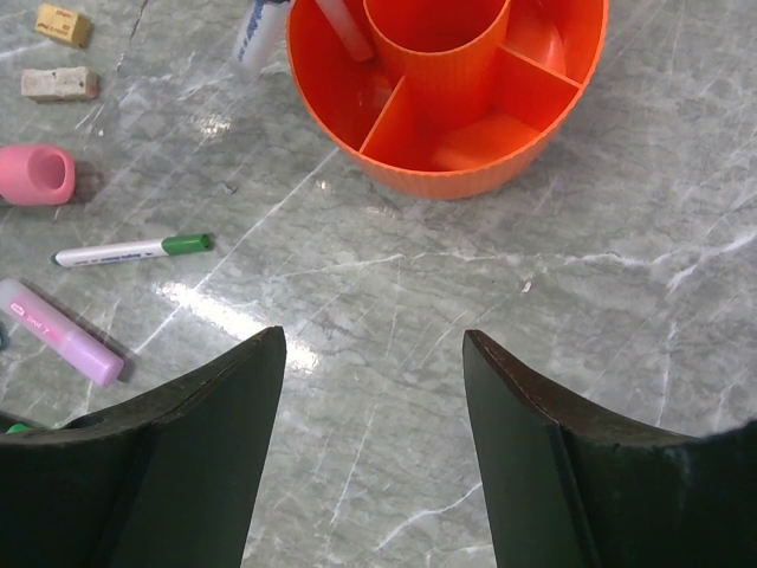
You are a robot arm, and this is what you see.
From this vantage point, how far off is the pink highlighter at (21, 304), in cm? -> 33.8 cm
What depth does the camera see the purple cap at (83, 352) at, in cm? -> 32.6 cm
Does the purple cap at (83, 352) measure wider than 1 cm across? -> yes
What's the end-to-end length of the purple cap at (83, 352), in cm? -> 4.6 cm
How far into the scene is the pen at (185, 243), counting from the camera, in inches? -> 12.7 in
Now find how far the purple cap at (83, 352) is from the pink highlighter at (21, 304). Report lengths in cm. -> 6.4 cm
